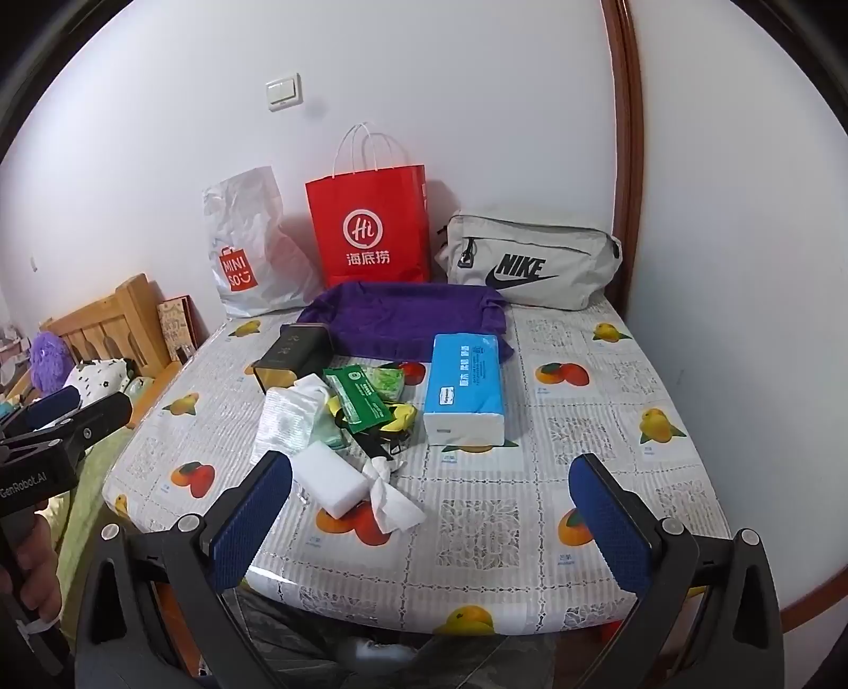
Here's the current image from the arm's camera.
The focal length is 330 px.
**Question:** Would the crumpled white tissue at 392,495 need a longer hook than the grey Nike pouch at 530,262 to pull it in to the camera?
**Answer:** no

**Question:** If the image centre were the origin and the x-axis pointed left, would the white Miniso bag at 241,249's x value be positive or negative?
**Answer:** positive

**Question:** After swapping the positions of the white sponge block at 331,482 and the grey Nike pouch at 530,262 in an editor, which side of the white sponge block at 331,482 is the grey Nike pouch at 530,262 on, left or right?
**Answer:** left

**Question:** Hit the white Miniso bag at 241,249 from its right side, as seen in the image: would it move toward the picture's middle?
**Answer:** no

